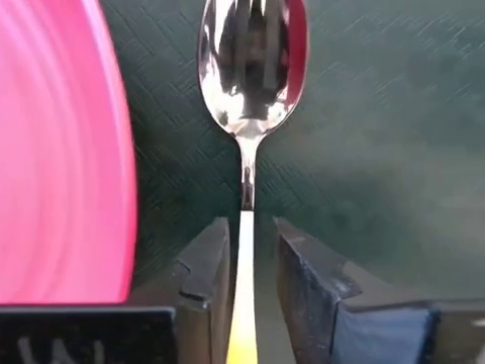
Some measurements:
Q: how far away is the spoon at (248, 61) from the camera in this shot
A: about 10.4 centimeters
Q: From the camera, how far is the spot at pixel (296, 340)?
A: about 8.4 centimeters
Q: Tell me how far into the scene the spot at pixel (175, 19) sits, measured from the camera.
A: about 11.3 centimeters
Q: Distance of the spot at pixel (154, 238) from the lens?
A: about 12.2 centimeters
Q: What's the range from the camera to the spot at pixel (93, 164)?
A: about 10.8 centimeters
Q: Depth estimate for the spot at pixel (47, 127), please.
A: about 11.0 centimeters
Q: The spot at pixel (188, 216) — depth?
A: about 12.1 centimeters
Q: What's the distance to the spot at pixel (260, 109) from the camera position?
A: about 10.8 centimeters
